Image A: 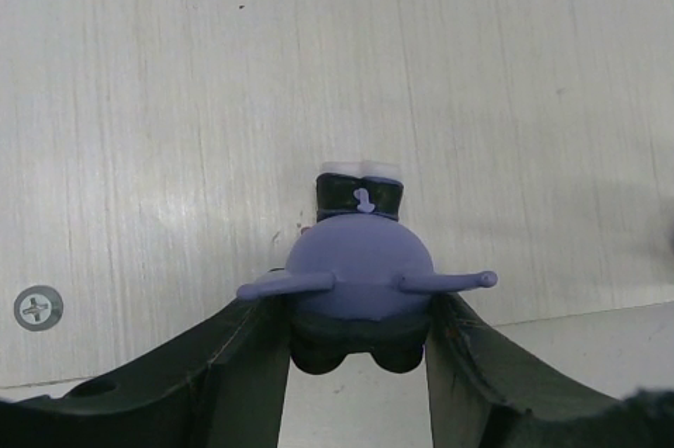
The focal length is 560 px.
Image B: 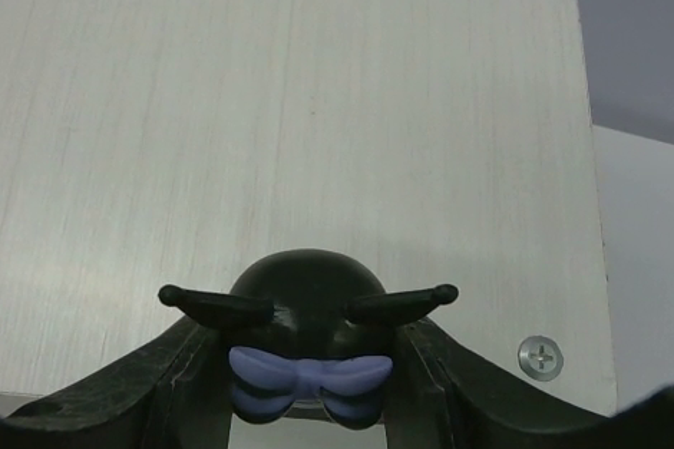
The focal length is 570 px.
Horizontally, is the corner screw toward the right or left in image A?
Left
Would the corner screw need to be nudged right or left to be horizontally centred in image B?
Left
